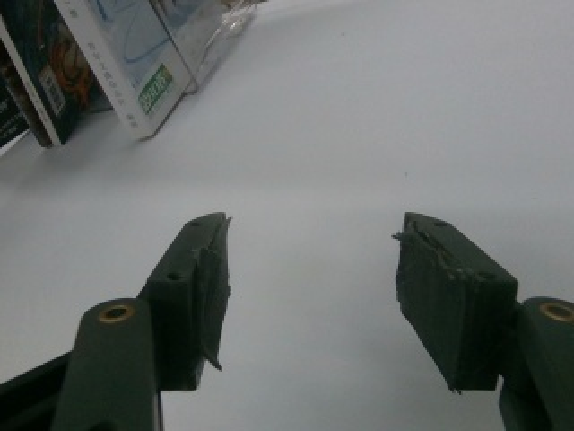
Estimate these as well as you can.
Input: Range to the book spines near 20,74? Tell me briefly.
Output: About 10.9 inches.
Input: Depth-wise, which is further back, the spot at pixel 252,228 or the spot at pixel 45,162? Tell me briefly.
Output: That would be the spot at pixel 45,162.
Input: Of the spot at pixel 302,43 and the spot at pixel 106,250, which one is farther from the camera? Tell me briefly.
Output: Looks like the spot at pixel 302,43.
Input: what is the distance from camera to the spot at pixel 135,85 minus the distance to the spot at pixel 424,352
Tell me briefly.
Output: Just about 5.4 inches.
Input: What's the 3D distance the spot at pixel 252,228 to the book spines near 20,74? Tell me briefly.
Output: That's roughly 9.0 inches.
